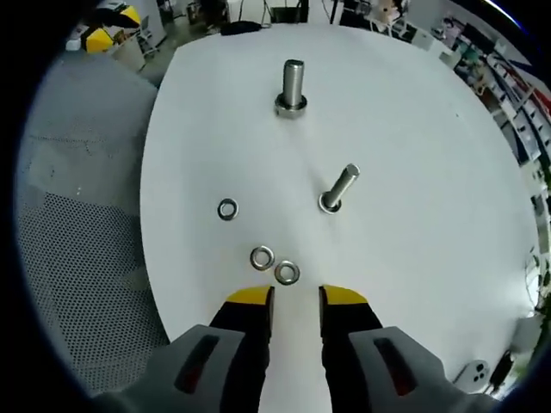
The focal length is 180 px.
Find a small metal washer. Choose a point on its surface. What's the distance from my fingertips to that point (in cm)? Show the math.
Where the fingertips would meet: at (304, 280), depth ≈ 12.8 cm
Small metal washer: at (286, 264), depth ≈ 13.9 cm
Forward = object depth - fingertip depth = 13.9 - 12.8 = 1.1 cm
Right of the fingertips ≈ -1.4 cm
Down from the fingertips ≈ -0.9 cm
Distance = √(forward² + right² + down²) = √(1.1² + (-1.4)² + (-0.9)²) = 2.0 cm
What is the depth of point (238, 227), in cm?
14.7
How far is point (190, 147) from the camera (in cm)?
17.2
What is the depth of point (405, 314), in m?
0.126
